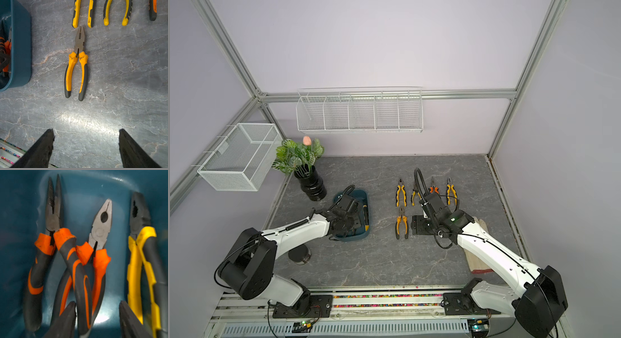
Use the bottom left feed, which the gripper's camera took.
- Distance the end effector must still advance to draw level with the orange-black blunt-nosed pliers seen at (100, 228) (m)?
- 0.051 m.
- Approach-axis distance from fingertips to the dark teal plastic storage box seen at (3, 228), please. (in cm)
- 1.0 cm.
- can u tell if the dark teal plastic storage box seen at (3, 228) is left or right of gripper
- Left.
